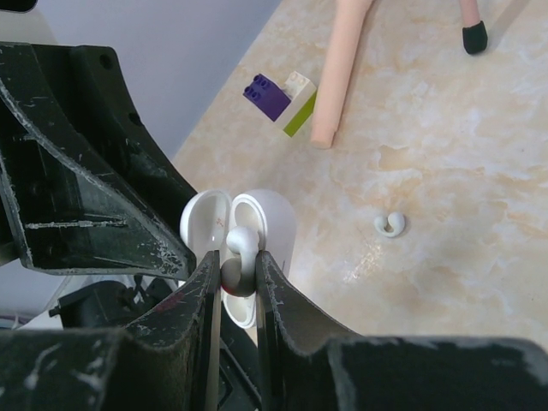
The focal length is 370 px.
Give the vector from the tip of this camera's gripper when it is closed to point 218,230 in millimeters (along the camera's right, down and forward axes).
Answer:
(-11, -11, 10)

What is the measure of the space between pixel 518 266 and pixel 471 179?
82 millimetres

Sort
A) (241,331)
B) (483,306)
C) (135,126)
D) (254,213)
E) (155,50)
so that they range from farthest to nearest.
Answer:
(155,50) > (241,331) > (483,306) > (135,126) > (254,213)

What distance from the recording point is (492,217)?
1.034 feet

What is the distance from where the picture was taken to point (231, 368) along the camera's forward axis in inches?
16.03

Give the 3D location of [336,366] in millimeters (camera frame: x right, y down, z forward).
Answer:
(6, 15, 34)

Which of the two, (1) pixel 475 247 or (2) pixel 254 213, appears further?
(1) pixel 475 247

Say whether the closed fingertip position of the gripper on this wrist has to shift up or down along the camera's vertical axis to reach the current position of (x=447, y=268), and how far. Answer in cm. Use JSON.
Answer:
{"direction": "down", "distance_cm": 3.2}

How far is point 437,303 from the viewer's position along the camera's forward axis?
316mm

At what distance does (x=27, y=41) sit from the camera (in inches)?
6.48

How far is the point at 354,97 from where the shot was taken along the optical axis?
436 millimetres

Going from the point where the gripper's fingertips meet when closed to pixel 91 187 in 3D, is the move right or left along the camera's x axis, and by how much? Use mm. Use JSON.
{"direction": "left", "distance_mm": 66}

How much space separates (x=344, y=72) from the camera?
1.413 feet

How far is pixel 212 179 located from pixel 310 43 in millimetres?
231

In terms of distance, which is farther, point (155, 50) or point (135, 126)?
point (155, 50)

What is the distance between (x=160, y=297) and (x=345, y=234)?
0.274 meters

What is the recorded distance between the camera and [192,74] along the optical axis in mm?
609

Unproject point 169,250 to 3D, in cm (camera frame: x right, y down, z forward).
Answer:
(-4.3, 1.8, 14.9)

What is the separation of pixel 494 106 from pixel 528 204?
0.098 meters

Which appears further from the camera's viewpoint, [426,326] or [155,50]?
[155,50]

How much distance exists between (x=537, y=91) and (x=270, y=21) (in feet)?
1.272

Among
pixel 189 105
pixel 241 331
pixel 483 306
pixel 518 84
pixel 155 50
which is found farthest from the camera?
pixel 189 105

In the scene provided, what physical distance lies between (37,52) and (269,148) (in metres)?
0.343

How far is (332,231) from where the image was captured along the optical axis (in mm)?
393

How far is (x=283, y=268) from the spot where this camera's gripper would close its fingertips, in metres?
0.020

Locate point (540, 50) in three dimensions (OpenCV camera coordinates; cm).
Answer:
(23.5, -13.7, 33.9)

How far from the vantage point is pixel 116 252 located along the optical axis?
16.0cm
